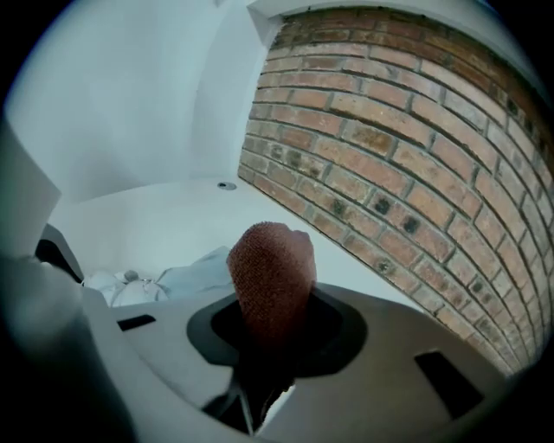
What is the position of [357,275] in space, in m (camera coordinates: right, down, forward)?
(0.194, 0.137, 0.270)

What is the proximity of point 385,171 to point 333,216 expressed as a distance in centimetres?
16.6

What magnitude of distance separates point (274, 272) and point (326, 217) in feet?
1.04

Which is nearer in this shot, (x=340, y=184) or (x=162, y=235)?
(x=162, y=235)

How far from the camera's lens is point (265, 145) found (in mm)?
414

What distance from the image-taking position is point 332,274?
0.841 ft

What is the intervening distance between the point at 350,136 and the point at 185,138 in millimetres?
484

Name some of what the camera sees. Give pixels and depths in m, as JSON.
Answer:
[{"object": "reddish-brown cloth", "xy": [270, 268], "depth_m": 0.062}]

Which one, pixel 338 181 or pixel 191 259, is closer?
pixel 191 259

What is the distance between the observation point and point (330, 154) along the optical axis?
295mm

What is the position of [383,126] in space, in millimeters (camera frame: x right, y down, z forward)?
(231, -199, 200)

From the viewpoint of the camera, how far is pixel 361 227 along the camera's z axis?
29.1cm

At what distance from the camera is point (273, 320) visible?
0.06 meters

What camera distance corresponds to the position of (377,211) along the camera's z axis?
0.847 feet

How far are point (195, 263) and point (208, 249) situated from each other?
1.44 inches

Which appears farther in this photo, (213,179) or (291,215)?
(213,179)

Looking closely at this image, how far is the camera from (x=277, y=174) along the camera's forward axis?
16.26 inches

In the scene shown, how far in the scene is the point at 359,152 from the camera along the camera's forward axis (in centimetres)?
25.1
